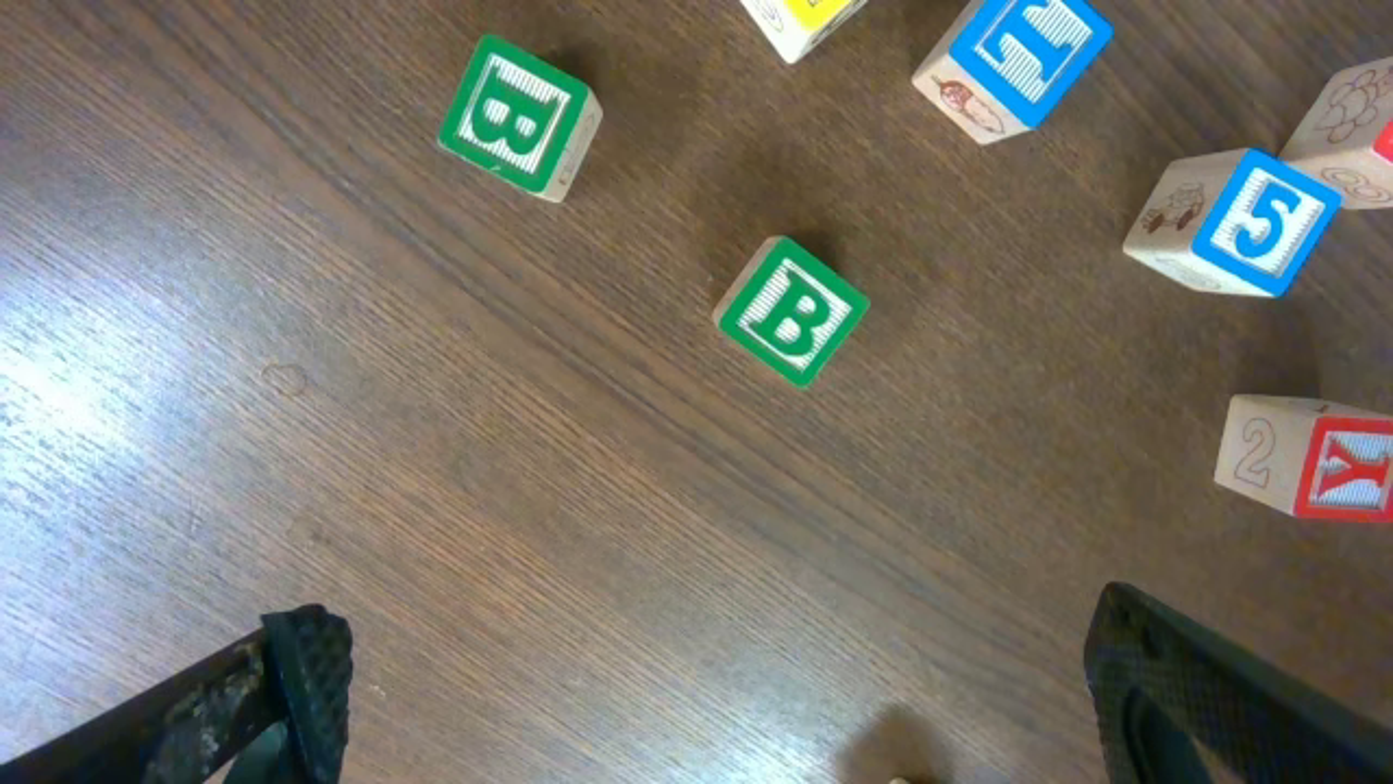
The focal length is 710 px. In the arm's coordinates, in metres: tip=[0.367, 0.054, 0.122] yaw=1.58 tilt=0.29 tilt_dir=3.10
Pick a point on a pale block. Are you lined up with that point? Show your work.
Pale block: at (1337, 151)
Going straight down, the gripper lands at: (689, 429)
Offset right in the picture ~ 0.175 m
Offset up in the picture ~ 0.082 m
Picture right, in the arm's axes = (cos(yaw), sin(yaw)) = (cos(1.58), sin(1.58)) = (-0.009, 1.000)
Picture up, in the arm's axes = (-sin(yaw), cos(yaw)) = (-1.000, -0.009)
Move = offset right * picture right + offset up * picture up = 0.175 * (-0.009, 1.000) + 0.082 * (-1.000, -0.009) = (-0.084, 0.174) m
Goal = tip + move = (0.367, 0.054) + (-0.084, 0.174) = (0.283, 0.228) m
Length of the move = sqrt((-0.084)**2 + 0.174**2) = 0.193 m
Lined up (within 0.02 m)? 0.193 >= 0.02, so no
